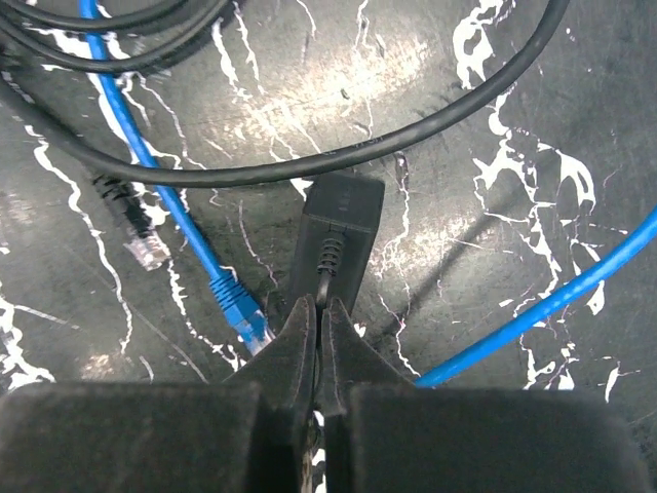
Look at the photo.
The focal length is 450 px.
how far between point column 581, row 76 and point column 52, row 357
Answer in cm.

27.5

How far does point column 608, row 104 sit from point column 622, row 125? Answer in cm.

1.2

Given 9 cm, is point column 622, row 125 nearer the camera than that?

no

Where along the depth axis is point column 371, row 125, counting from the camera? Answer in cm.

19.5

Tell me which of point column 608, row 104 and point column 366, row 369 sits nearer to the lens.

point column 366, row 369

